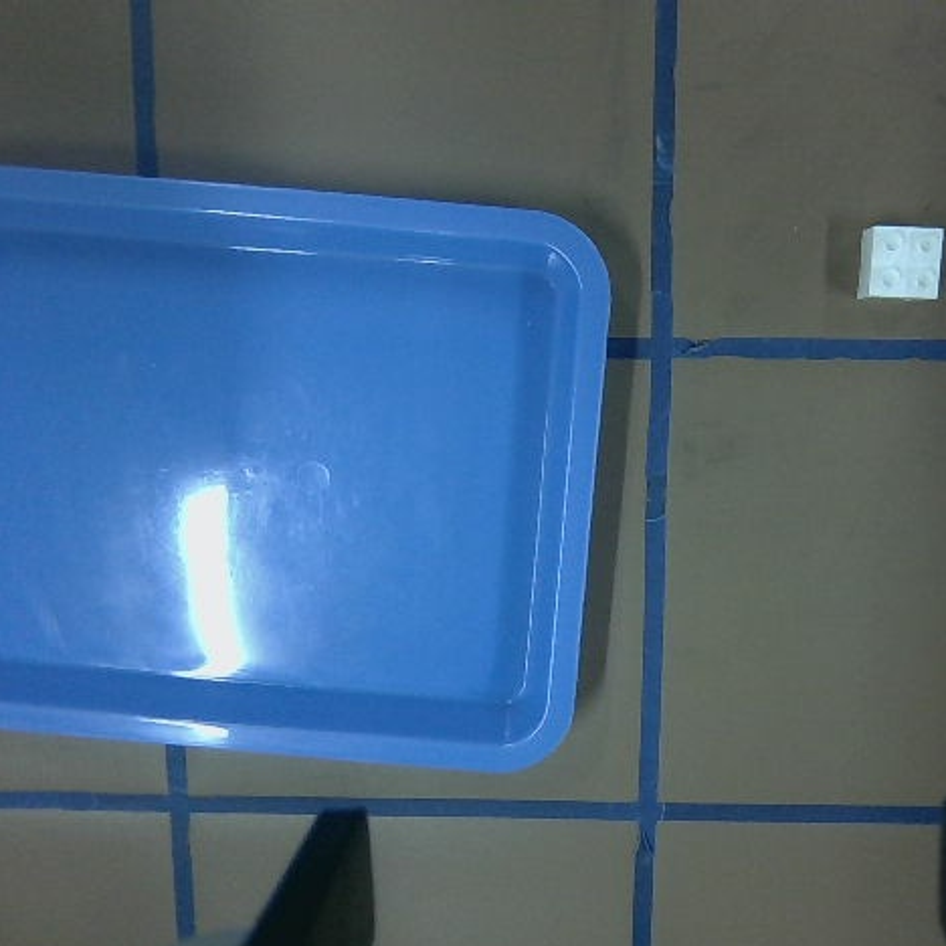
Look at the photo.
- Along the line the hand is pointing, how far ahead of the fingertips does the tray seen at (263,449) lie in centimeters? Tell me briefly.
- Approx. 31.1 cm.
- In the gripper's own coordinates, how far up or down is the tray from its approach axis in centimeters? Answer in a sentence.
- Shift 4.1 cm up to line up.
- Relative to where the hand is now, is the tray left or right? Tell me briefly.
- Left, I think.
